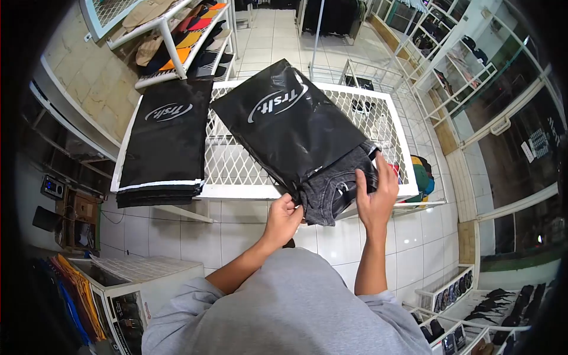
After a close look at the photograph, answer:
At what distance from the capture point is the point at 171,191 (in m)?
0.364

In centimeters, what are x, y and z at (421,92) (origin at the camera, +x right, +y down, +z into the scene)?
(184.6, -121.6, 196.4)

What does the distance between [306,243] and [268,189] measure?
3.782 feet

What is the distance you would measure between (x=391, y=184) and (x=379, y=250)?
144 millimetres

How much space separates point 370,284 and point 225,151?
1.592ft

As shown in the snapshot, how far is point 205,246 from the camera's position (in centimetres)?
131.7

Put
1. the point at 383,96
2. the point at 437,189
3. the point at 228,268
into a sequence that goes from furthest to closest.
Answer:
the point at 437,189 > the point at 383,96 > the point at 228,268

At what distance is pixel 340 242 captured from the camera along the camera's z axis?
59.89 inches

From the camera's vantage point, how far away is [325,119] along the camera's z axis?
1.399 ft

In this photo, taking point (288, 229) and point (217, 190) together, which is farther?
point (217, 190)

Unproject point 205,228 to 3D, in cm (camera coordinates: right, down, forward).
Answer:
(-74.4, 43.3, 134.5)

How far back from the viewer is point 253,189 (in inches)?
16.71

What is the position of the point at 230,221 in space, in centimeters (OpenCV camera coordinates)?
(-51.6, 36.8, 138.4)

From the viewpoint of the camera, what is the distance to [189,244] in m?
1.287

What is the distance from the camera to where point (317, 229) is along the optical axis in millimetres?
1472

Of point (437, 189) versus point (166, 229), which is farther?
point (437, 189)

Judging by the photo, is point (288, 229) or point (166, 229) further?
point (166, 229)

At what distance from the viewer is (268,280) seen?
11.35 inches

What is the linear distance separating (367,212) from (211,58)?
123.0cm

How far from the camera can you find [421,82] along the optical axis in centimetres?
194.2

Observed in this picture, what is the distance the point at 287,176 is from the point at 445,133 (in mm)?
2582

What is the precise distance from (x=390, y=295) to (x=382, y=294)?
0.023m

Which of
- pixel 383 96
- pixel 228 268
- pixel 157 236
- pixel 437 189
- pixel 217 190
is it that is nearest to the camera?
pixel 228 268
